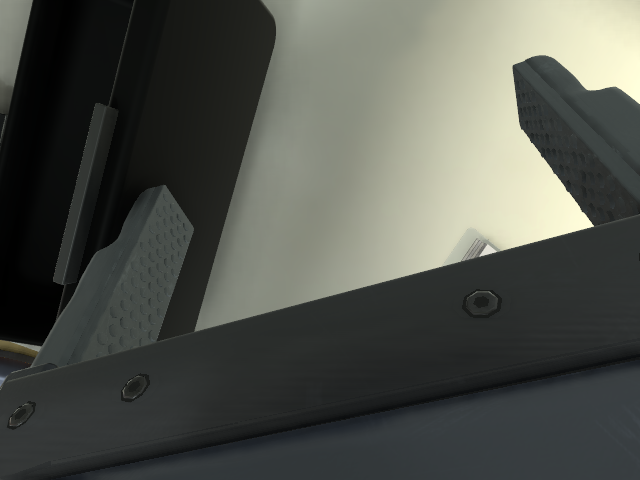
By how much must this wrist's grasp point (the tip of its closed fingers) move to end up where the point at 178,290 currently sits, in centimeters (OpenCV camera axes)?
(-6.7, 4.9, 6.0)

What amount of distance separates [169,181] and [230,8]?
0.068 metres

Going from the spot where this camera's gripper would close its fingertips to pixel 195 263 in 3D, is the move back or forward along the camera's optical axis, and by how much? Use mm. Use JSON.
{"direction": "forward", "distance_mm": 68}

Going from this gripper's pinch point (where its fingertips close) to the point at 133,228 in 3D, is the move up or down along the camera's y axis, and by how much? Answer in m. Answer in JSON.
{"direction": "down", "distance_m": 0.023}

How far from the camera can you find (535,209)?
0.348m

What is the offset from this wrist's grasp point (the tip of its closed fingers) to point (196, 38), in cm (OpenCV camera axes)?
(-4.7, -4.2, 1.1)

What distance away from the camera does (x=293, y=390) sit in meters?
0.061

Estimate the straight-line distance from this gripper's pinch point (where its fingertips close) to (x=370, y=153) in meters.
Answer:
0.157

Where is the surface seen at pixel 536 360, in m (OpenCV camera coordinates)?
(0.023, 0.013, 0.052)

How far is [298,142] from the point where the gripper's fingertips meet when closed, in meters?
0.143

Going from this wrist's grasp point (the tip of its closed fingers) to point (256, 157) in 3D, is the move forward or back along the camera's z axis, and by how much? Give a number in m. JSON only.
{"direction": "forward", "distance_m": 0.133}

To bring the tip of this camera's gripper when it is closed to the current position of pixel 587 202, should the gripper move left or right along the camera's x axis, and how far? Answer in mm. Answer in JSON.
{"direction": "right", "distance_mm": 54}

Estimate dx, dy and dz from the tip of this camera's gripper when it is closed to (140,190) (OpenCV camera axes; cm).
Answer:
(-6.4, 1.0, 0.8)

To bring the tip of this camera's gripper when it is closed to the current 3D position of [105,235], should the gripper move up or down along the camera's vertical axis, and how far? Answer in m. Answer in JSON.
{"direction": "down", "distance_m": 0.025}

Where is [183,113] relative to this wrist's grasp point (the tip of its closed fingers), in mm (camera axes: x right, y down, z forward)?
(-53, -18, 18)

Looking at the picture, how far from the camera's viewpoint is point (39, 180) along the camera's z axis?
255 mm

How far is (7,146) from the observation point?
21.6 centimetres

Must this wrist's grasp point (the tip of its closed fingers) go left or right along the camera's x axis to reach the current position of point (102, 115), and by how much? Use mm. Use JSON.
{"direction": "left", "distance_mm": 68}

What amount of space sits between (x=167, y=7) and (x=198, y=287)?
129mm

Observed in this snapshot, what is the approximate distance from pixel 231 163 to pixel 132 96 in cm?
8.0
